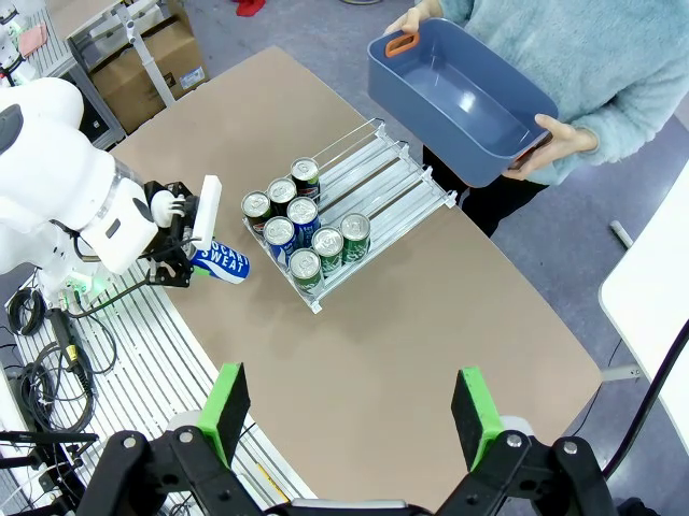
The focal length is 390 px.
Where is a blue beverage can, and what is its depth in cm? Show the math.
Position in the image: (221, 262)
Endpoints: (216, 277), (226, 246)
Apparent size = sqrt((226 - 216)^2 + (277 - 246)^2) = 33 px
Actual size: about 4.8 cm
Distance = focal length * actual size / apparent size = 390 * 4.8 / 33 = 56.7 cm
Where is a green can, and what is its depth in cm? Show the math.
Position in the image: (305, 262)
Endpoints: (290, 271), (321, 271)
Apparent size = 321 - 290 = 31 px
Actual size: about 5.0 cm
Distance = focal length * actual size / apparent size = 390 * 5.0 / 31 = 62.9 cm
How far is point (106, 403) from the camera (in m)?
0.800
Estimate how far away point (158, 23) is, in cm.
164.8
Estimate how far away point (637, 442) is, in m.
1.414
